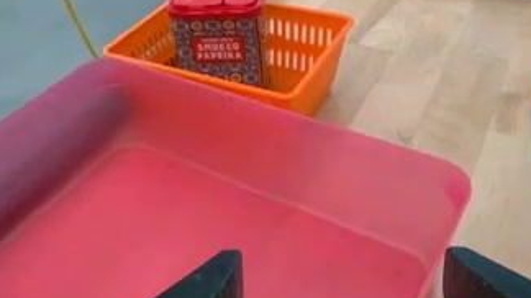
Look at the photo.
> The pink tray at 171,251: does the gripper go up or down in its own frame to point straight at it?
Down.
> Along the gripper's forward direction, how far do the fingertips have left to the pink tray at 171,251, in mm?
181 millimeters.
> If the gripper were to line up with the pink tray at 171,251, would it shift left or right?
Left.
